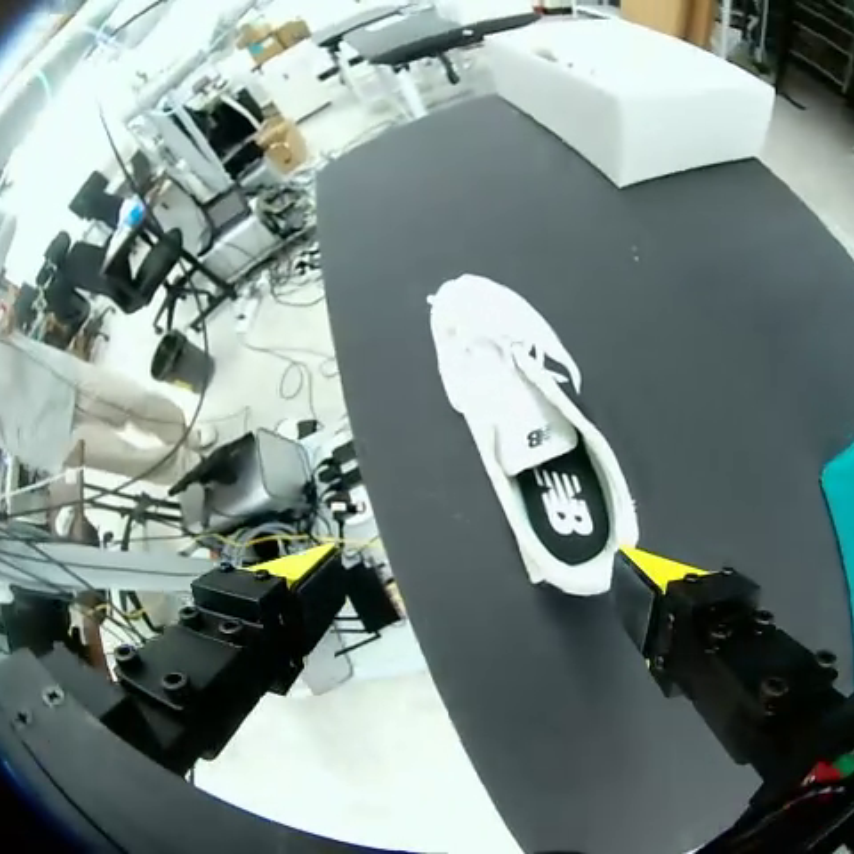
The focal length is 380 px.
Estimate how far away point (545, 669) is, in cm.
26.8
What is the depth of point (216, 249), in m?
1.37
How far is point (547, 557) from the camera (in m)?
0.25
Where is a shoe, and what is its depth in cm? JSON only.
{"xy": [509, 378], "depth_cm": 26.6}
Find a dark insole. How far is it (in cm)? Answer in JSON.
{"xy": [561, 490], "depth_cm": 26.8}
